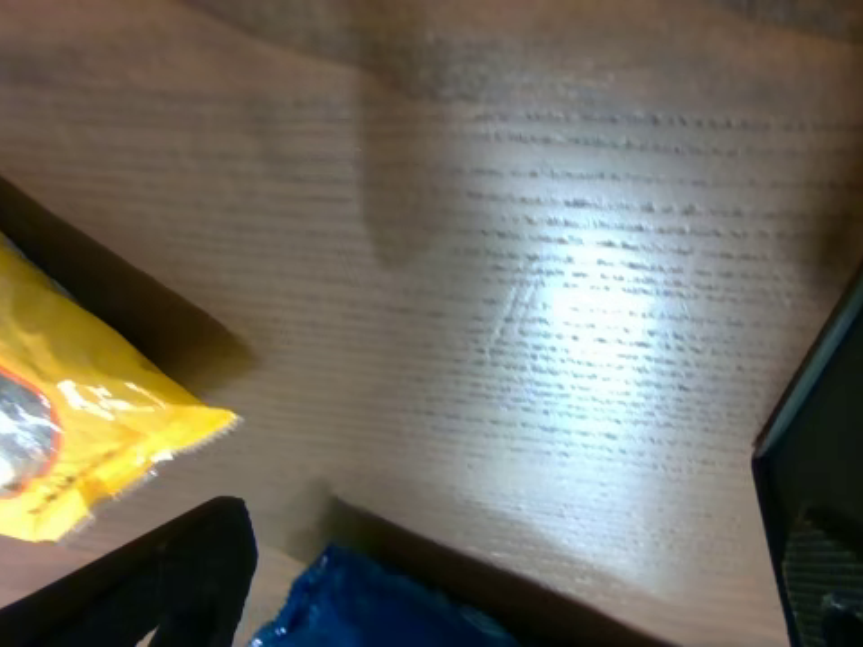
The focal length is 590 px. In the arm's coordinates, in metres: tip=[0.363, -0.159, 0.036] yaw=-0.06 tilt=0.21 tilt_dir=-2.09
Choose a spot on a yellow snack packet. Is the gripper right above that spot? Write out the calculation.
Yellow snack packet: at (65, 416)
Where the gripper would land: (531, 352)
Offset right in the image ≈ -0.102 m
Offset up in the image ≈ -0.010 m
Image right, in the arm's axes = (cos(yaw), sin(yaw)) = (cos(-0.06), sin(-0.06)) = (0.998, -0.060)
Image up, in the arm's axes = (-sin(yaw), cos(yaw)) = (0.060, 0.998)
Move = offset right * image right + offset up * image up = -0.102 * (0.998, -0.060) + (-0.010) * (0.060, 0.998) = (-0.102, -0.004) m
New position = tip + move = (0.363, -0.159) + (-0.102, -0.004) = (0.261, -0.163) m
Distance to move = sqrt((-0.102)^2 + (-0.004)^2) = 0.102 m
Lined up (within 0.02 m)? 0.102 >= 0.02, so no
